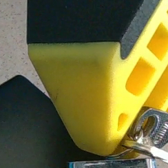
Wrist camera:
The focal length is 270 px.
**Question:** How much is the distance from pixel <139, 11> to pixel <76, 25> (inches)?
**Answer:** 0.7

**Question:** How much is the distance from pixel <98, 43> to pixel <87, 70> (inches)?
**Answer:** 0.3

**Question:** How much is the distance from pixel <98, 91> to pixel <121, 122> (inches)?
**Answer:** 0.7

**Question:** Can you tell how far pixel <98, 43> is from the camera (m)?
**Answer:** 0.065

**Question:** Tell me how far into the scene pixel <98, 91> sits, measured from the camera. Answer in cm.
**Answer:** 7.0

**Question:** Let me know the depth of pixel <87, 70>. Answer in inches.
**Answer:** 2.7

